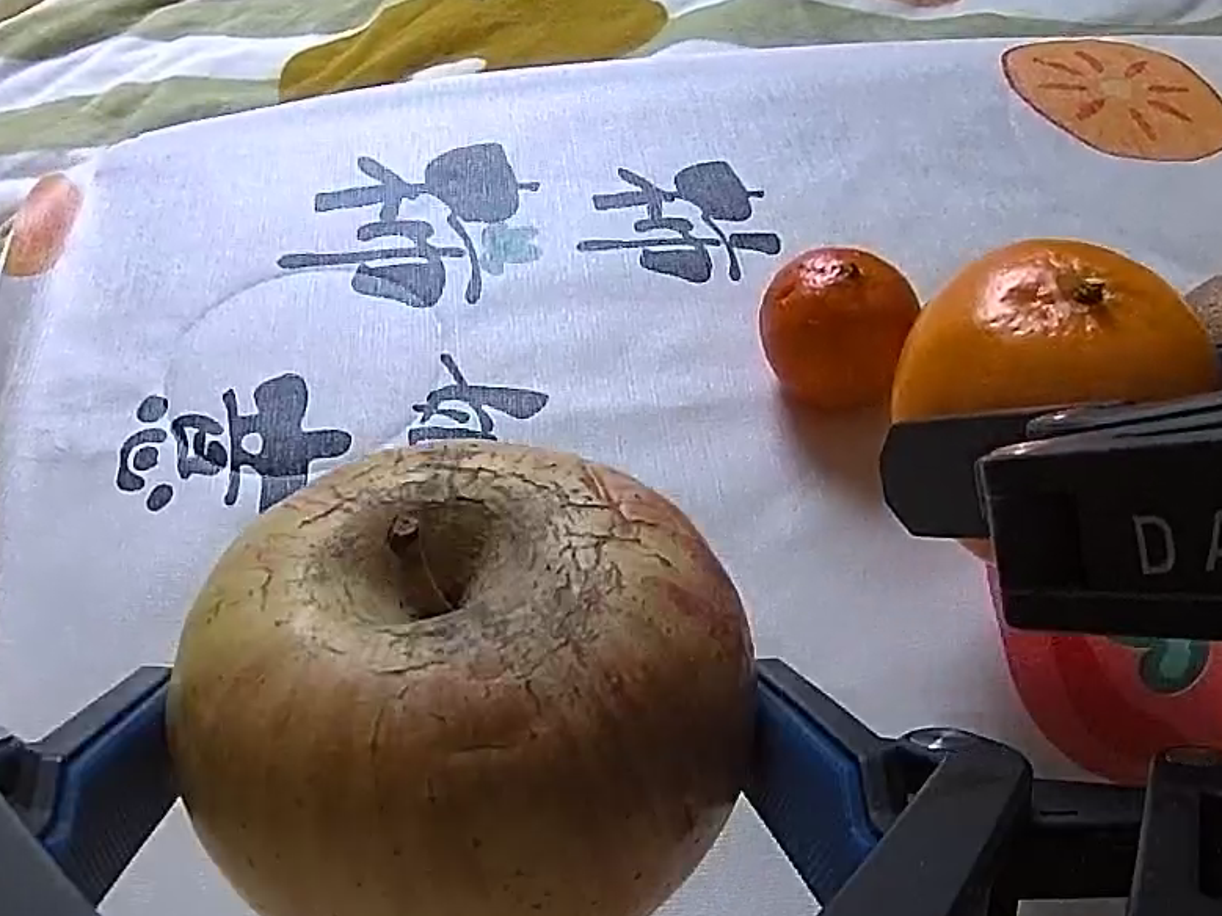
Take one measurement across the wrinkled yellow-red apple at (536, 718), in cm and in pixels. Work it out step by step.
Actual size ≈ 6.4 cm
Edge pixels: (165, 718), (750, 718)
Size in the image = 750 - 165 = 585 px
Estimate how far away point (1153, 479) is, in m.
0.098
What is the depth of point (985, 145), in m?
0.321
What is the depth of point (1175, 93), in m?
0.334
